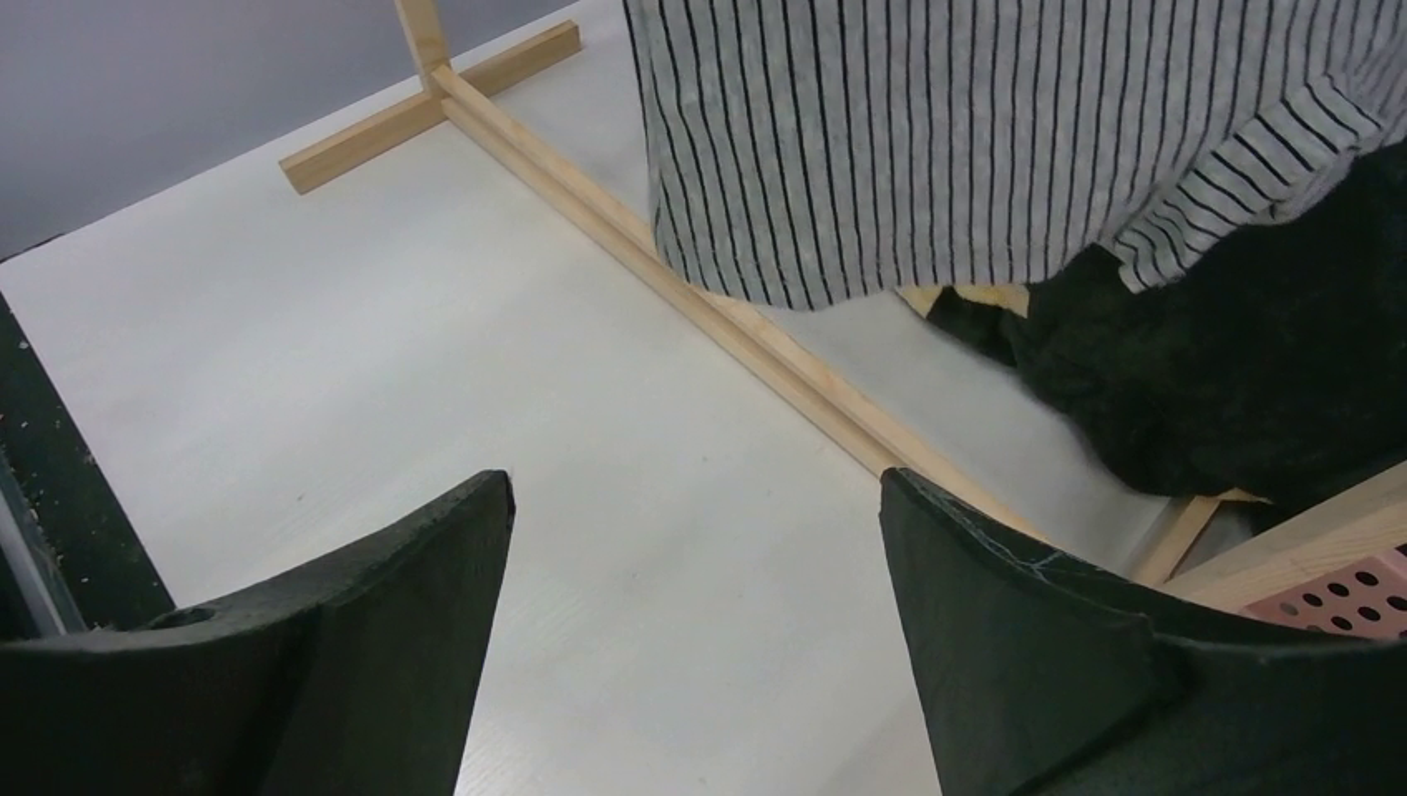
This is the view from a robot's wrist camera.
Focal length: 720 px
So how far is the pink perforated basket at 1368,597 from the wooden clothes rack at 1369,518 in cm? 16.8 cm
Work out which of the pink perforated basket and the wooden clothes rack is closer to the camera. the wooden clothes rack
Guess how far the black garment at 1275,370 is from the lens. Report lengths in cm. 33.5 cm
